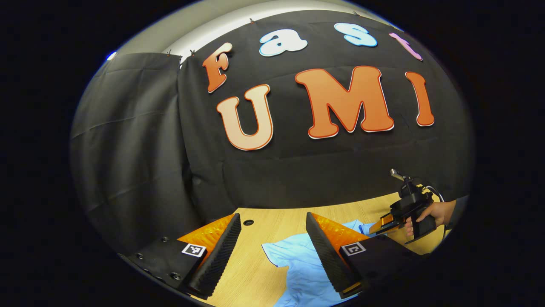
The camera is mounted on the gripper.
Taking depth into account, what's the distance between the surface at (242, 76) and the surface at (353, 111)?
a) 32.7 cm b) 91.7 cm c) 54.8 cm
c) 54.8 cm

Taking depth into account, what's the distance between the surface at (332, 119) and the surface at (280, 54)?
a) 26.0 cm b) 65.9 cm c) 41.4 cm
c) 41.4 cm

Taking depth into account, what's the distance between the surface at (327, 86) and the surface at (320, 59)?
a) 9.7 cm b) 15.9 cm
b) 15.9 cm

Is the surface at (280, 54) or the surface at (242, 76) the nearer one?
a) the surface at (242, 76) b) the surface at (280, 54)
b) the surface at (280, 54)

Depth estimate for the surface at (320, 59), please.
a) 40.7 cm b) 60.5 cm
a) 40.7 cm

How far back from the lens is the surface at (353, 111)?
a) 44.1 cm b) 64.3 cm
a) 44.1 cm

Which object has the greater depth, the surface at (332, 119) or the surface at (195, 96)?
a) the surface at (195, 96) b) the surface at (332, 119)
a) the surface at (195, 96)

